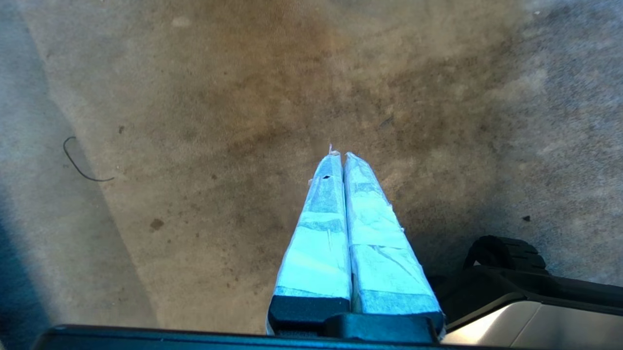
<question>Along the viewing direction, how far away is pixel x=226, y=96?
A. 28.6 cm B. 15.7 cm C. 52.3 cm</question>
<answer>C</answer>
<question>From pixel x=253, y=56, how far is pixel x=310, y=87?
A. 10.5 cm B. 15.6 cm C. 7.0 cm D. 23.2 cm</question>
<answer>A</answer>
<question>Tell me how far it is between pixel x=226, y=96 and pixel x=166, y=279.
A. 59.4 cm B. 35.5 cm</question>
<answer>B</answer>
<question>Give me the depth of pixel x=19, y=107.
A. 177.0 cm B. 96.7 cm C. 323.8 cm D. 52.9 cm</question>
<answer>D</answer>
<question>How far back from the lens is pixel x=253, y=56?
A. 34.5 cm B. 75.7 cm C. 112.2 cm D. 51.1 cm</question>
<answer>D</answer>
